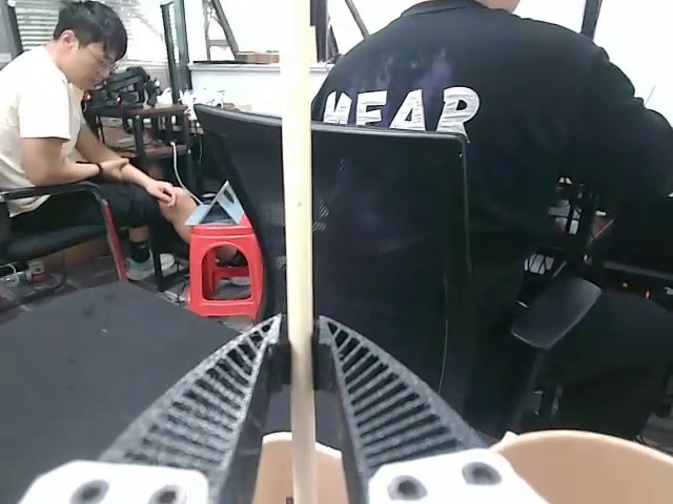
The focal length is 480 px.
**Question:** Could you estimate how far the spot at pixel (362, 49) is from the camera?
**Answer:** 0.74 m

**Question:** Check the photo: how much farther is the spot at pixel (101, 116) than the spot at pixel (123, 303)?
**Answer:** 1.40 m

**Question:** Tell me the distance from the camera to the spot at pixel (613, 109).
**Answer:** 0.62 m

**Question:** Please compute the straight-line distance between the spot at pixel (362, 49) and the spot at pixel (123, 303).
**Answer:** 0.51 m

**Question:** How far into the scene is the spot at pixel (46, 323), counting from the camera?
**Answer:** 0.55 m

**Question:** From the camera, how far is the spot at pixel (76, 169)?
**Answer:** 1.70 m

